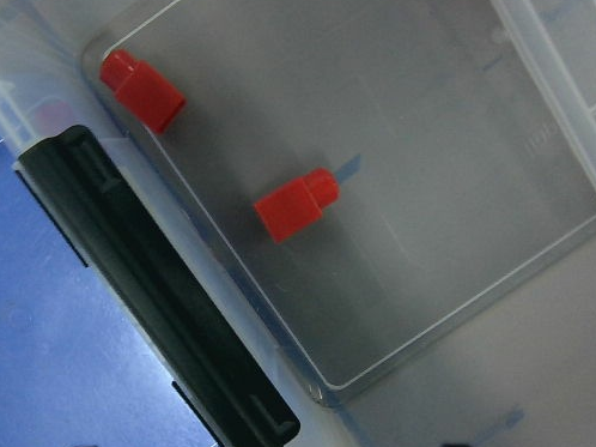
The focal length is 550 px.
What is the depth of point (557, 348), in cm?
43.5
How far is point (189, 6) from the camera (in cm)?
39.3
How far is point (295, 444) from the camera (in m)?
0.31
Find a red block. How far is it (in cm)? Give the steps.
Position in the image: (143, 89)
Endpoints: (106, 57), (173, 118)
Span in the image = sqrt((173 - 106)^2 + (118 - 57)^2) = 91 px
Real span ≈ 6.0 cm
Depth = focal length * real span / span in the image = 550 * 6.0 / 91 = 36.3 cm
